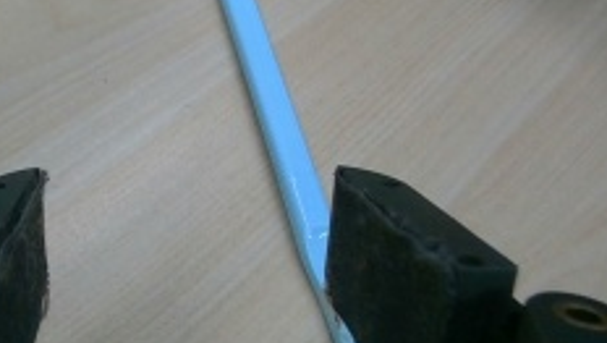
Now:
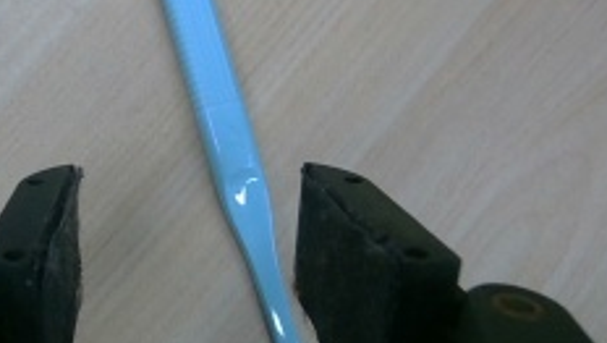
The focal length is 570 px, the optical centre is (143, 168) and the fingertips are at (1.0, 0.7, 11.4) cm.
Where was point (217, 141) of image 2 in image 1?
[300, 203]
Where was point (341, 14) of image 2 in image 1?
[387, 136]
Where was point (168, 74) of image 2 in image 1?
[255, 157]
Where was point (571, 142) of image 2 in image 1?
[588, 258]
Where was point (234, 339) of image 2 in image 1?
out of view
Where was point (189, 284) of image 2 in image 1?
[271, 327]
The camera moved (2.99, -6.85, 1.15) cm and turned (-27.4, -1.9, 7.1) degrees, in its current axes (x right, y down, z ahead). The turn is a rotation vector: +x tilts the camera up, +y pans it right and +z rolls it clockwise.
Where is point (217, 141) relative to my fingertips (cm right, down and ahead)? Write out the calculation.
In image 1: (300, 203)
Lens distortion: small
With the camera's turn undone = (300, 203) rotated by (27.4, 1.9, -7.1) degrees = (323, -109)
Shift in y = -109 - 141 = -250 px
Pixels from centre = -109 - 168 = -277 px
Depth = (focal length · move down - pixels from centre · move ahead) / shift = (570 · (-6.85) - (-277) · 1.15) / (-250) = (-3904.5 - (-318.55)) / (-250) = -3585.95 / (-250) = 14.3 cm
Right of the camera = (x - centre x) · depth / focal length = (217 - 143) · 14.3 / 570 = 1.9 cm
Down from the camera = (y - centre y) · depth / focal length = (141 - 168) · 14.3 / 570 = -0.7 cm
From the fingertips = (right, down, depth) - fingertips = (1.9, -0.7, 14.3) - (1.0, 0.7, 11.4) = (0.9, -1.4, 2.9) cm
Between the fingers? no
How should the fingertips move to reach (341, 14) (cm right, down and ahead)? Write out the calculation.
In image 1: (387, 136)
Lens distortion: small
With the camera's turn undone = (387, 136) rotated by (27.4, 1.9, -7.1) degrees = (430, -213)
Shift in y = -213 - 14 = -227 px
Pixels from centre = -213 - 168 = -381 px
Depth = (focal length · move down - pixels from centre · move ahead) / shift = (570 · (-6.85) - (-381) · 1.15) / (-227) = (-3904.5 - (-438.15)) / (-227) = -3466.35 / (-227) = 15.3 cm
Right of the camera = (x - centre x) · depth / focal length = (341 - 143) · 15.3 / 570 = 5.3 cm
Down from the camera = (y - centre y) · depth / focal length = (14 - 168) · 15.3 / 570 = -4.1 cm
From the fingertips = (right, down, depth) - fingertips = (5.3, -4.1, 15.3) - (1.0, 0.7, 11.4) = (4.3, -4.8, 3.9) cm
Between the fingers? no
